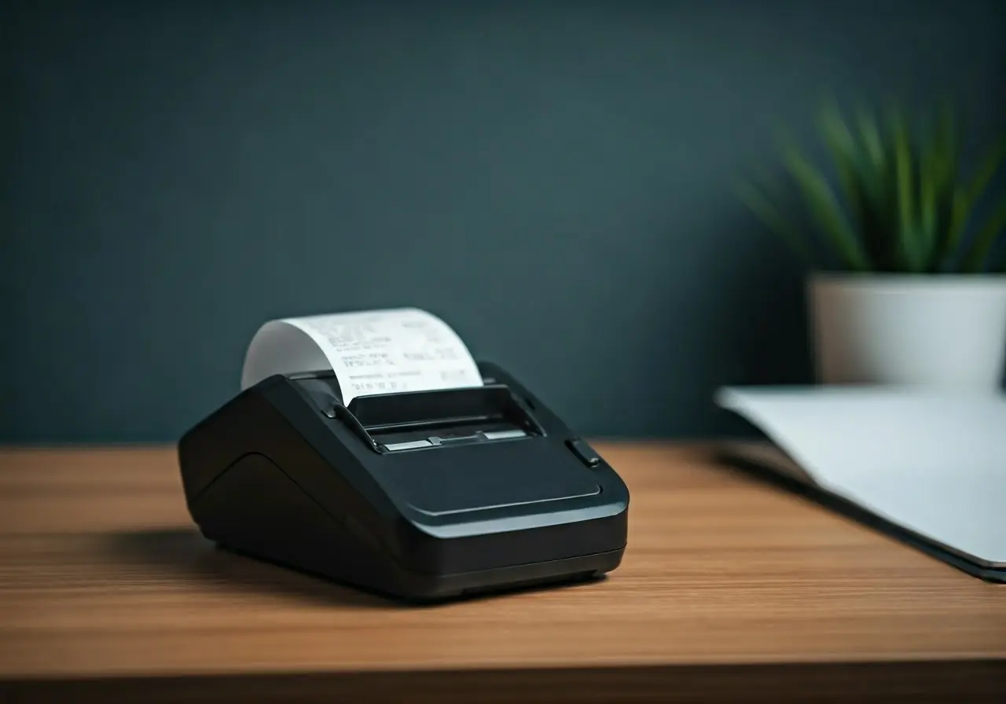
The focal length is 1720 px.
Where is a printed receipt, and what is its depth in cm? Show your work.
Position in the image: (365, 352)
Opposite edges: (250, 346), (471, 356)
Apparent size = √((471 − 250)² + (356 − 346)²) = 221 px
True size ≈ 10.5 cm
Distance from the camera = focal length × true size / apparent size = 1720 × 10.5 / 221 = 81.7 cm
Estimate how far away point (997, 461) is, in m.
0.95
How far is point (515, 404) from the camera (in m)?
0.82
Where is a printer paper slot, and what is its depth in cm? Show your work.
Position in the image: (444, 417)
Opposite edges: (355, 419), (532, 416)
Apparent size = √((532 − 355)² + (419 − 416)²) = 177 px
True size ≈ 8.3 cm
Distance from the camera = focal length × true size / apparent size = 1720 × 8.3 / 177 = 80.7 cm
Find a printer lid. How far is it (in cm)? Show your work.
Position in the image: (489, 476)
Opposite edges: (387, 478), (589, 471)
Apparent size = √((589 − 387)² + (478 − 471)²) = 202 px
True size ≈ 9.0 cm
Distance from the camera = focal length × true size / apparent size = 1720 × 9.0 / 202 = 76.6 cm
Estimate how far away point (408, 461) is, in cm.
75.4
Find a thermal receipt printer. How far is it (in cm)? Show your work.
Position in the image: (398, 466)
Opposite edges: (202, 420), (625, 517)
Apparent size = √((625 − 202)² + (517 − 420)²) = 434 px
True size ≈ 19.4 cm
Distance from the camera = focal length × true size / apparent size = 1720 × 19.4 / 434 = 76.9 cm
